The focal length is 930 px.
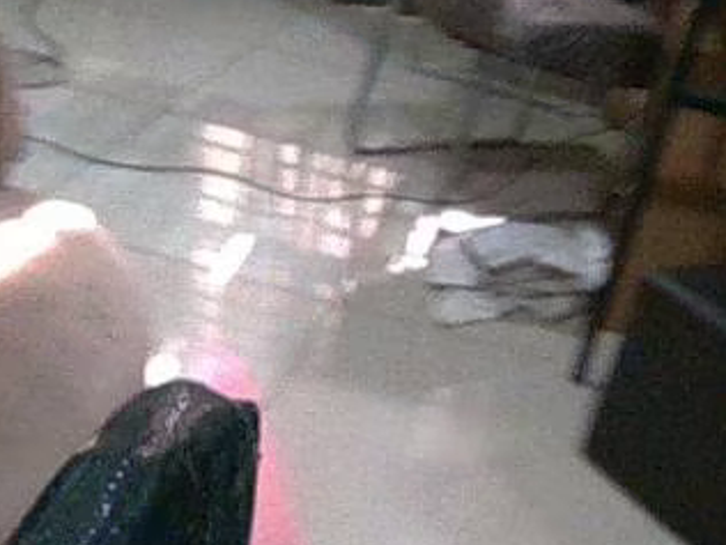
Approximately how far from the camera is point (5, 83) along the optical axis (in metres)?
0.942

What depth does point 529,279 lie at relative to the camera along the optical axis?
153.2cm

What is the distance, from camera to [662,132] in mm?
1212

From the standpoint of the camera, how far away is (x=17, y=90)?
0.959m

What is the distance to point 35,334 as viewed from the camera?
0.751 m
